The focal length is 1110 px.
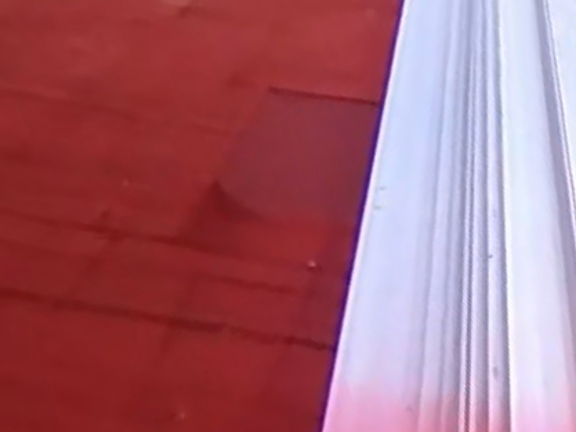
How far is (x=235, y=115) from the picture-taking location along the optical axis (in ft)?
2.898

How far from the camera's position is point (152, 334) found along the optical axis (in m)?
0.642

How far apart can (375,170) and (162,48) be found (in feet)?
0.875

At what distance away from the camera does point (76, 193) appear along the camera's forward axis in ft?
2.536

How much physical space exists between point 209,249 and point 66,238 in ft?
0.307

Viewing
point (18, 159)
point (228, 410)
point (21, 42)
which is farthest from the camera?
point (21, 42)

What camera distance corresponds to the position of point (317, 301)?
674 mm

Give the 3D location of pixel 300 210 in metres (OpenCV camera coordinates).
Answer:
(0.009, -0.004, 0.759)

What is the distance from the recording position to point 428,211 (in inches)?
30.13

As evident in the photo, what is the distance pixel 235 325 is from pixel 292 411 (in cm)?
7.8

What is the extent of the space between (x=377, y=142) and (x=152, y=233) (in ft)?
0.637

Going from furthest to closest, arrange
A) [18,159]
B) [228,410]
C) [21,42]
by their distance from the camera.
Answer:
[21,42] → [18,159] → [228,410]

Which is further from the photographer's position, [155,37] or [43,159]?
[155,37]

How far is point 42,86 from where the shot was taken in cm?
88.5

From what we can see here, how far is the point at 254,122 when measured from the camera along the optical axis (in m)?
0.880

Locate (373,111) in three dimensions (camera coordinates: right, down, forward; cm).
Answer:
(7.1, -8.7, 91.8)

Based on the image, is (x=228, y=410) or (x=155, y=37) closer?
(x=228, y=410)

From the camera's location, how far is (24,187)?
2.535 feet

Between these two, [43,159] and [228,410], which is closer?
[228,410]

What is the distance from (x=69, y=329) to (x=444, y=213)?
0.274 metres

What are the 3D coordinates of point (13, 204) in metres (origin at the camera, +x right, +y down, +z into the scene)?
(-0.182, -0.007, 0.755)

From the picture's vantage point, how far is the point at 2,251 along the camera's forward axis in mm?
704

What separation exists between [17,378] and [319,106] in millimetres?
398
